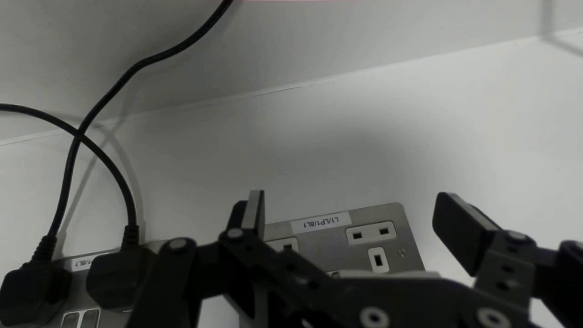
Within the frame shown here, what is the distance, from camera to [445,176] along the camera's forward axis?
0.906 ft

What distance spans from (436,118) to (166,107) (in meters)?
0.296

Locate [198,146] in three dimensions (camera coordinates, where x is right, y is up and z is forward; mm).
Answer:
(-94, 19, 334)

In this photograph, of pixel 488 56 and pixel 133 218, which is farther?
pixel 488 56

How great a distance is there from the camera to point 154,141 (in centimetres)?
34.6

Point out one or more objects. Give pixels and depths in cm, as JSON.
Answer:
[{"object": "plate", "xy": [323, 246], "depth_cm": 25.9}]

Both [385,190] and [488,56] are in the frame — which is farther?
[488,56]

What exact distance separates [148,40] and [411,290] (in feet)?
1.006

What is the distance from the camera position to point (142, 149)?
0.343 meters

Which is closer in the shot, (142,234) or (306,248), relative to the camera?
(306,248)

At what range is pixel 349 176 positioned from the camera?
0.951 feet

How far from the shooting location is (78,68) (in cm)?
30.9

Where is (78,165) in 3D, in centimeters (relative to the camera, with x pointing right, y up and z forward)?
(-23.1, -0.2, 34.5)

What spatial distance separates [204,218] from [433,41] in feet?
0.987

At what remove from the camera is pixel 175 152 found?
33.4 cm

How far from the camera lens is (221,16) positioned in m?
0.269

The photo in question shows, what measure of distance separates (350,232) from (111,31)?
0.277m

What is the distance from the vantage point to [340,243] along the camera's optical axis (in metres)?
0.258
